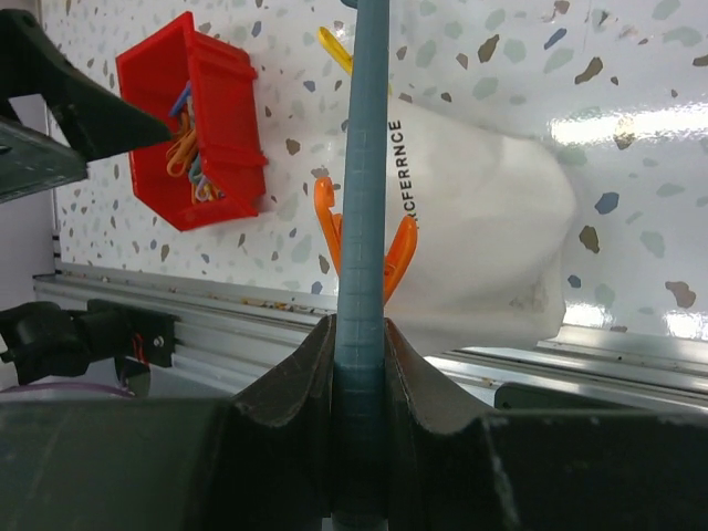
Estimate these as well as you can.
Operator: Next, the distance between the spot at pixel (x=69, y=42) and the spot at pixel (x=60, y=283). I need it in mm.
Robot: 371
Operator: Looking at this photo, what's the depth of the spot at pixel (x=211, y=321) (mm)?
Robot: 514
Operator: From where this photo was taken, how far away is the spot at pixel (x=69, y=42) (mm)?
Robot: 628
